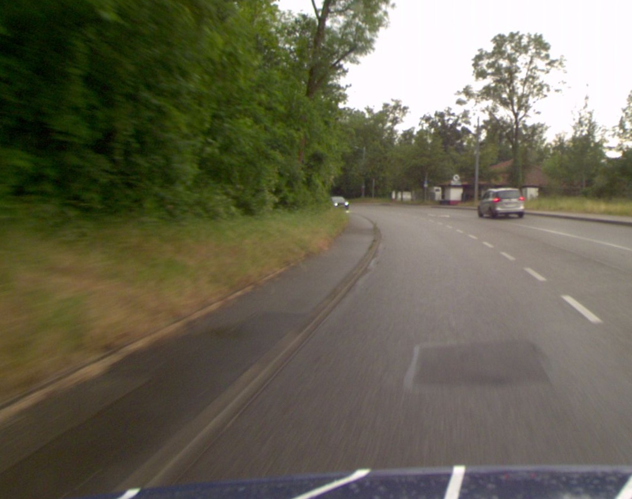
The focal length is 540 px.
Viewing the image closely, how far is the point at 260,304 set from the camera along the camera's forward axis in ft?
27.3

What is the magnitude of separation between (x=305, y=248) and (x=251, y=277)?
371 cm

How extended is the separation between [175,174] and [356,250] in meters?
7.01

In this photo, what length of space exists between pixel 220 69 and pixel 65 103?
3.88 metres

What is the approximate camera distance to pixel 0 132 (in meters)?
8.07

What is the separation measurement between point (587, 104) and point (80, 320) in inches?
1707

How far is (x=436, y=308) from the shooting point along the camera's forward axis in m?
7.87

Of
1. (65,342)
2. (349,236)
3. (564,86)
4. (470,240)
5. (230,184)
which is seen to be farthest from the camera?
(564,86)

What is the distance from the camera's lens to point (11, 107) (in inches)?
279

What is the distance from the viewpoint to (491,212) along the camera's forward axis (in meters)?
28.0

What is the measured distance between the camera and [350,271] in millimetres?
11476

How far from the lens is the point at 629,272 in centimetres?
932

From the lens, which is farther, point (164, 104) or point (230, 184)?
point (230, 184)

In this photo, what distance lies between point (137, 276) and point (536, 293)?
5728 mm

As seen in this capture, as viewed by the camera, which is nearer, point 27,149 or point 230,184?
point 27,149

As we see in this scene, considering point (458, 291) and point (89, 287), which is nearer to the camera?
point (89, 287)

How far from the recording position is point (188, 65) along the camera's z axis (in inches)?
305

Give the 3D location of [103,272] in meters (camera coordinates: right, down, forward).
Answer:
(-2.52, 0.25, 8.01)

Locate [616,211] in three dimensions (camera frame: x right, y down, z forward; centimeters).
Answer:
(1603, -187, 2594)

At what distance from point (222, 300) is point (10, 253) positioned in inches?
95.9

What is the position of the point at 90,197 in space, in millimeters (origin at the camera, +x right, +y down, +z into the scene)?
(-3086, -814, 9137)

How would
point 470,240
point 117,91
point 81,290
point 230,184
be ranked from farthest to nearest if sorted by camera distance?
point 470,240 > point 230,184 > point 117,91 > point 81,290

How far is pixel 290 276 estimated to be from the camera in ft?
34.5
